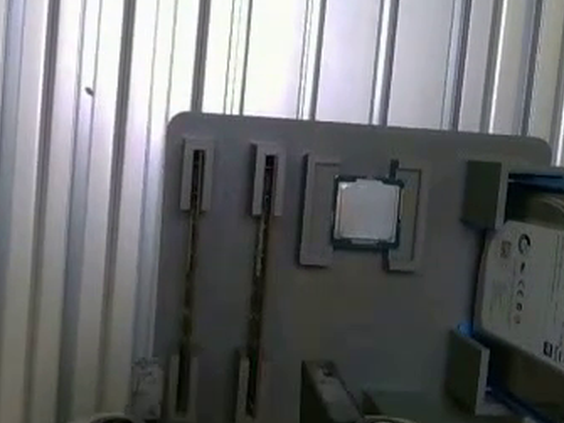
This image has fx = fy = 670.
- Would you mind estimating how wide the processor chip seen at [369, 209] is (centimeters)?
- About 3.4cm
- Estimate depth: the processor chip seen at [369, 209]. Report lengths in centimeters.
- About 34.3cm
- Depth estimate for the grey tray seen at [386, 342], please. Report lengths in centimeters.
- About 36.0cm
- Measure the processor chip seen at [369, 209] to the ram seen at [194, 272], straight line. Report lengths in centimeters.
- About 9.7cm
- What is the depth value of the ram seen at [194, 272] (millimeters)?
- About 354mm
